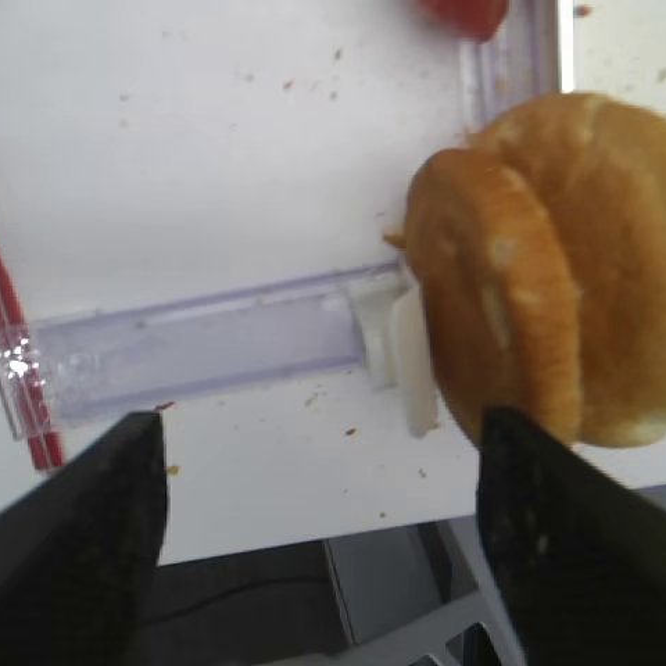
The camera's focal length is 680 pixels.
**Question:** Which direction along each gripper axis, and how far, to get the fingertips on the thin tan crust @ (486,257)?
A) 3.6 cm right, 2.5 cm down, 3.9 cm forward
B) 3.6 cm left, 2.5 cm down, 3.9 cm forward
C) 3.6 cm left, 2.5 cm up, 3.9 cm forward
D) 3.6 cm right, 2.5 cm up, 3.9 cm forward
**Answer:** D)

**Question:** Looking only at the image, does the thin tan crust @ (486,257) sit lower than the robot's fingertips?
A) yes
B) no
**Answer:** B)

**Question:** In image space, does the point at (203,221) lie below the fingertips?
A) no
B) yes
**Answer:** A)

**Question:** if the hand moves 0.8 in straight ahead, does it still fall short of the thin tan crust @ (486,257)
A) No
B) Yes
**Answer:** B)

